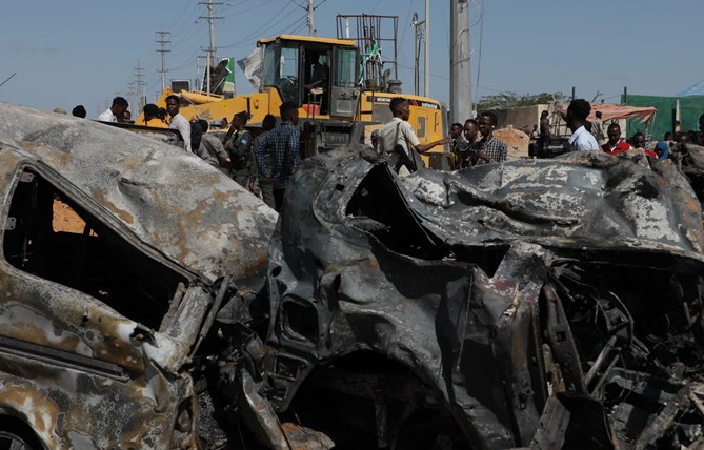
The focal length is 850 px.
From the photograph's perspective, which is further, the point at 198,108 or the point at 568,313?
the point at 198,108

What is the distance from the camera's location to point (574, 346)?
321 centimetres

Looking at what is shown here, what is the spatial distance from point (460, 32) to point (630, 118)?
1224 cm

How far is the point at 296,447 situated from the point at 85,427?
849mm

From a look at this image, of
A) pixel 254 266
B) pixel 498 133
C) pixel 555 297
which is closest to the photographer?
pixel 555 297

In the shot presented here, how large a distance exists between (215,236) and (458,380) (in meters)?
1.64

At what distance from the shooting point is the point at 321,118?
17095mm

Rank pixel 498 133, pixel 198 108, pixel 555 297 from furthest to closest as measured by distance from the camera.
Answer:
1. pixel 498 133
2. pixel 198 108
3. pixel 555 297

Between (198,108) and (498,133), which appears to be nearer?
(198,108)

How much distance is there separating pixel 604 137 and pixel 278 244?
16367mm

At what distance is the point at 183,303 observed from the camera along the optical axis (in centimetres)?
382

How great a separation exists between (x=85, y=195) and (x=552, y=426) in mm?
2353

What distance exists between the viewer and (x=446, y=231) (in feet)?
12.5

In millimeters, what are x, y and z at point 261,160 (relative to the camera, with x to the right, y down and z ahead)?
(-905, -661, 8850)

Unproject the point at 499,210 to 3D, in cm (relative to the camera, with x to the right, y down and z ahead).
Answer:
(69, -7, 394)

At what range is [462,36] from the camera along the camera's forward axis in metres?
15.1

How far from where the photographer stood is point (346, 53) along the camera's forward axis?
1826 centimetres

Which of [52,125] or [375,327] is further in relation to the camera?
[52,125]

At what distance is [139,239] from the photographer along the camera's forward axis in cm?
401

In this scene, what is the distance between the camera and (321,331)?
11.9 feet

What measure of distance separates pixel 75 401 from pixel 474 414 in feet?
5.36

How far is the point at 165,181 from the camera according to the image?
446cm

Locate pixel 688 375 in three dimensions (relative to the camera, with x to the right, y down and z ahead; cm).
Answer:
(135, 61, 328)
